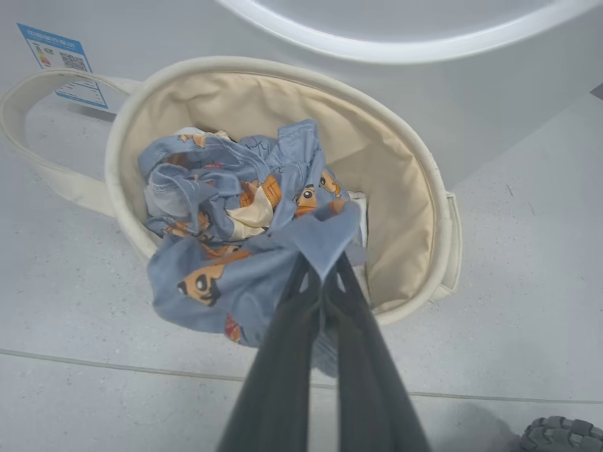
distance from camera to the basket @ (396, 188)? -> 36.1 cm.
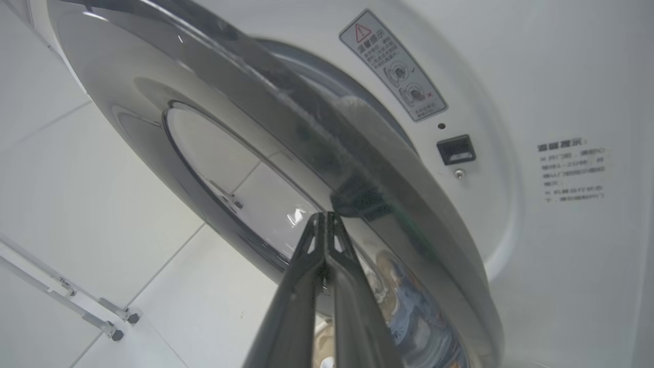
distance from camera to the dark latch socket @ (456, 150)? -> 17.5 cm.
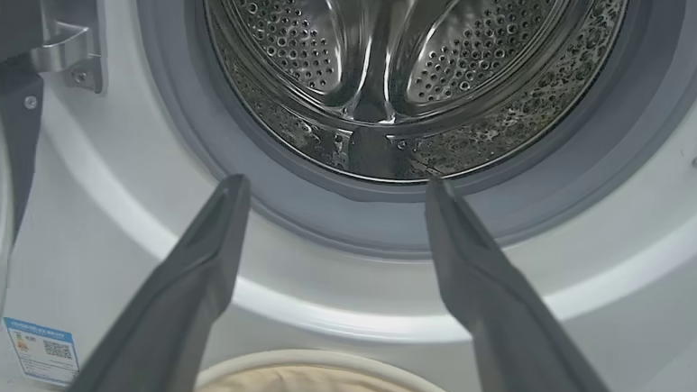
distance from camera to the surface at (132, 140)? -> 30.2 cm.
